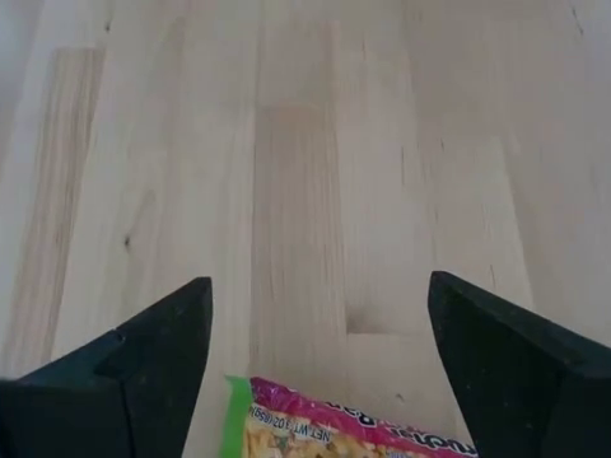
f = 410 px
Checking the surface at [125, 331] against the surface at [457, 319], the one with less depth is the surface at [125, 331].
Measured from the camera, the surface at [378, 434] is 6 inches away.
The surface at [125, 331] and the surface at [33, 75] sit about 9 inches from each other.
